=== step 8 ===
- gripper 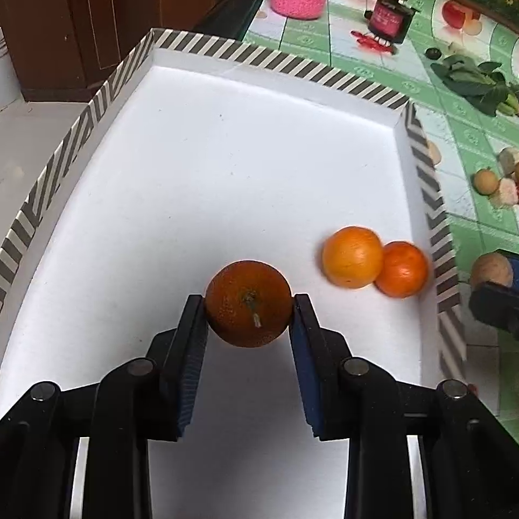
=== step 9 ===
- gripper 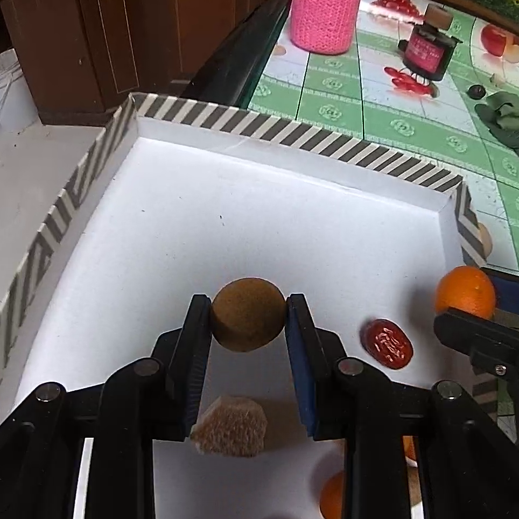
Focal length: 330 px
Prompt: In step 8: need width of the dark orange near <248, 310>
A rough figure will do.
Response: 3 cm

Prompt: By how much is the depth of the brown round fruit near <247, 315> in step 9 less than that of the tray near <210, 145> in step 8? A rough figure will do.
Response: 11 cm

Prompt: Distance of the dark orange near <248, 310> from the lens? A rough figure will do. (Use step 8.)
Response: 11 cm

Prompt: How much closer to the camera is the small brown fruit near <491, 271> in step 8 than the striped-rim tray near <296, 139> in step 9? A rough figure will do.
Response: 8 cm

